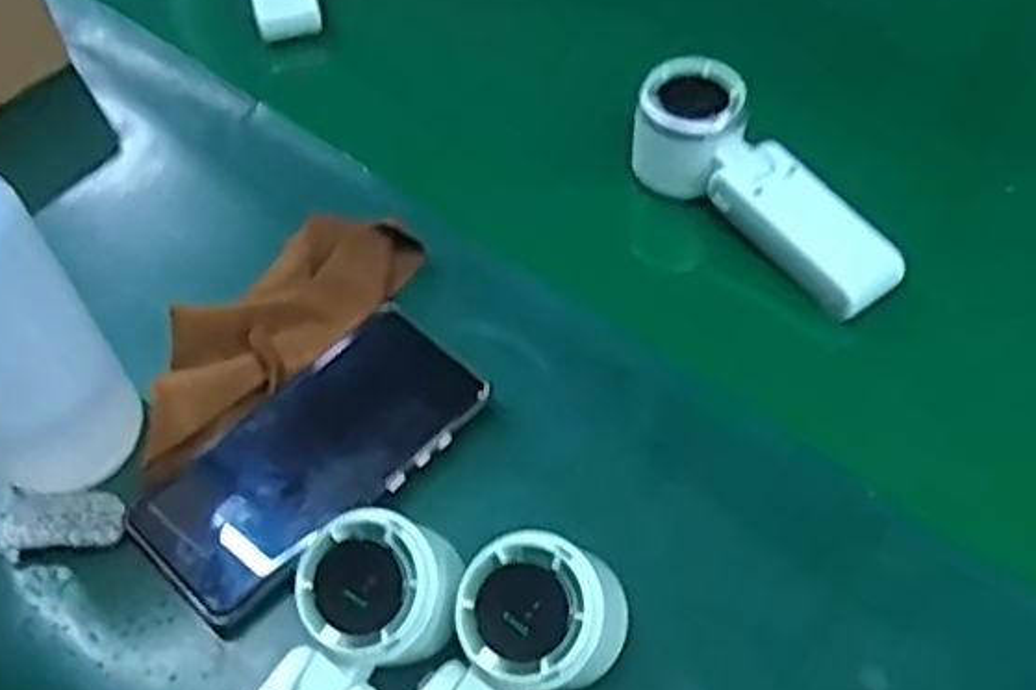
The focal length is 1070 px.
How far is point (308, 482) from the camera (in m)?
0.483
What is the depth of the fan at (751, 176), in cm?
54.8
